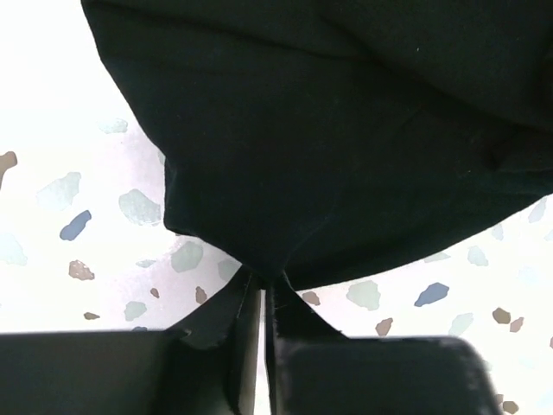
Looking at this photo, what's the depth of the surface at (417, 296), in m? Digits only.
0.173

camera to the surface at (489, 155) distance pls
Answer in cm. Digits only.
14.6

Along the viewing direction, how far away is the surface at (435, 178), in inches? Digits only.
5.7

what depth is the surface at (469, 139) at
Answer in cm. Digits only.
14.4

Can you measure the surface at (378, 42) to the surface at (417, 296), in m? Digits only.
0.124

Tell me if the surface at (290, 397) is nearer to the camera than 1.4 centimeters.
no

